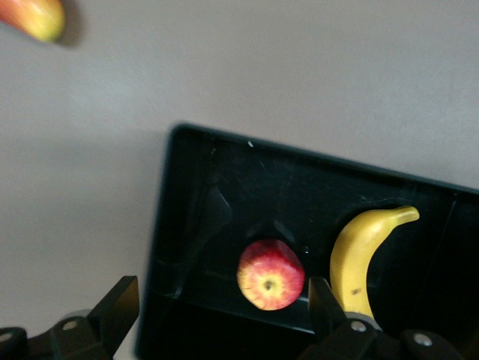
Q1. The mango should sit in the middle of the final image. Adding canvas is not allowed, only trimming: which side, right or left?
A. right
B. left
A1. A

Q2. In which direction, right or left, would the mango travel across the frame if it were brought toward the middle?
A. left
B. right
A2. B

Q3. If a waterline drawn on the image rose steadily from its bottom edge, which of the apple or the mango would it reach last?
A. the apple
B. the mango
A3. B

